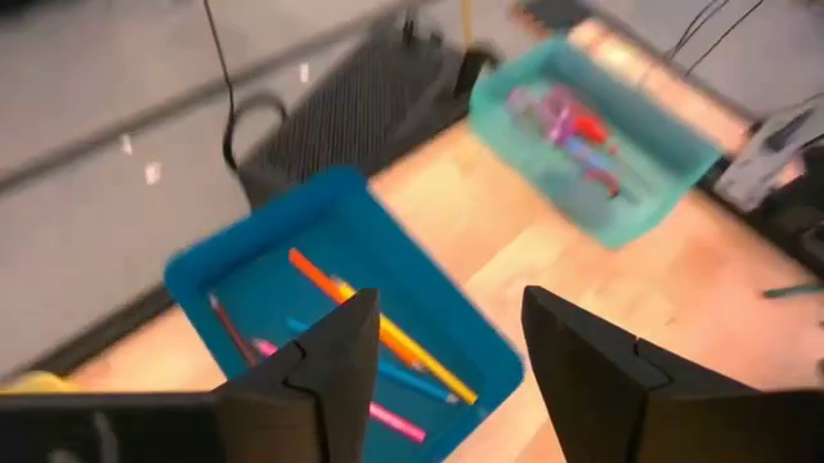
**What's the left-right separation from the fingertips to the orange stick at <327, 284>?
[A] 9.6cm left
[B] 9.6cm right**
[A] 9.6cm left

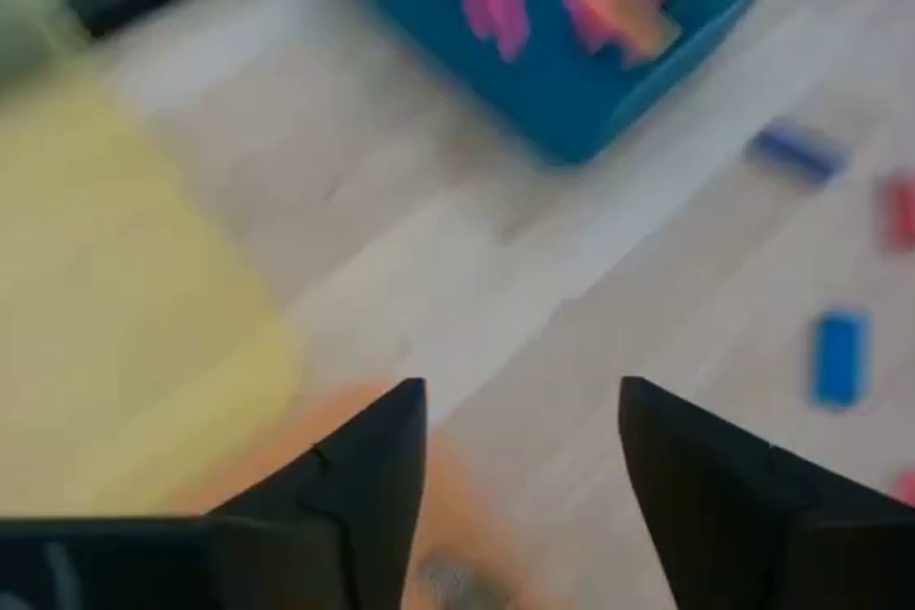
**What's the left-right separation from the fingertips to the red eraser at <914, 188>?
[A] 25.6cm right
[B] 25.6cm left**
[A] 25.6cm right

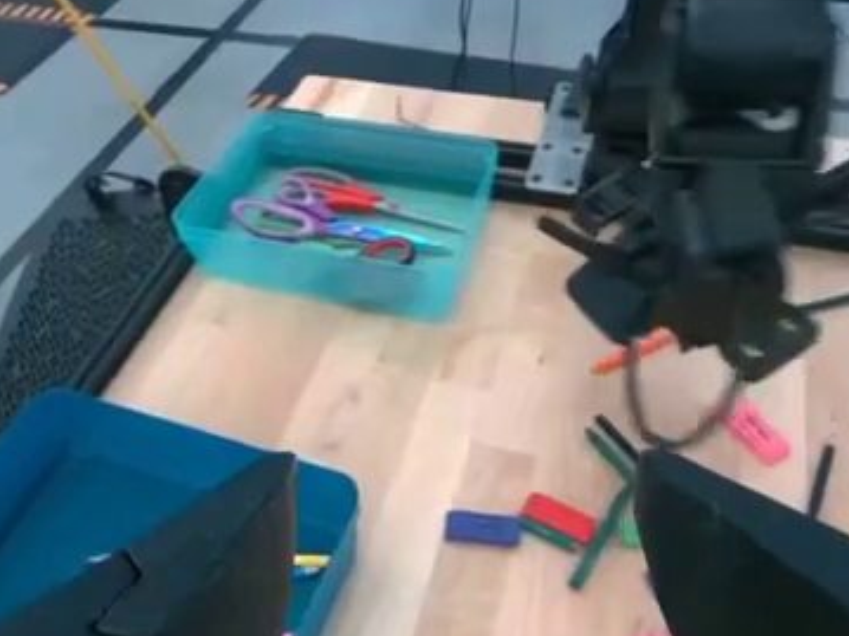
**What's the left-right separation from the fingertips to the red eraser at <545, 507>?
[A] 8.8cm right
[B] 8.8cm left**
[A] 8.8cm right

